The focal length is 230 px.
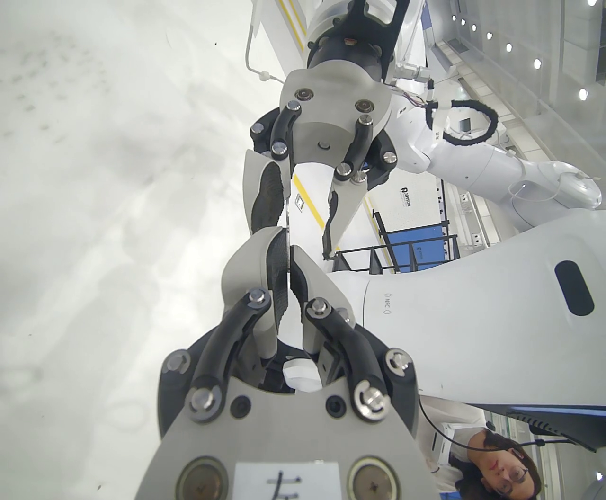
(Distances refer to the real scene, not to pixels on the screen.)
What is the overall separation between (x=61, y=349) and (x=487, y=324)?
46.2cm

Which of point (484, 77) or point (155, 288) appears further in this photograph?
point (484, 77)

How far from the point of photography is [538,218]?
0.36 metres

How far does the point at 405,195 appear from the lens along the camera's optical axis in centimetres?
388.4

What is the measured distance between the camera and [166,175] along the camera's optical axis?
26.6 centimetres

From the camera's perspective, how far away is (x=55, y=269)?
172mm

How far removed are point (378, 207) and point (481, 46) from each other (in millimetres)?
4963

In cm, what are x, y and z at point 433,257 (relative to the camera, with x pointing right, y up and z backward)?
(270.4, -13.7, -433.9)

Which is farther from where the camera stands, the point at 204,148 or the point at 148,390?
the point at 204,148

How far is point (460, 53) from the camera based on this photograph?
502.2cm

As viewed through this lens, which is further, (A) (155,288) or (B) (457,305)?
(B) (457,305)

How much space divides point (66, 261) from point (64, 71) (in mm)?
172

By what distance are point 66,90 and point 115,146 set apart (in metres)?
0.06

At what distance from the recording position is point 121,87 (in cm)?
22.5

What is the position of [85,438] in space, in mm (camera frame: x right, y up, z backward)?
(-179, -160, -173)

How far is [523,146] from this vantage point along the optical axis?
456.5cm

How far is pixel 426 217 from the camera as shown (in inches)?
158.57
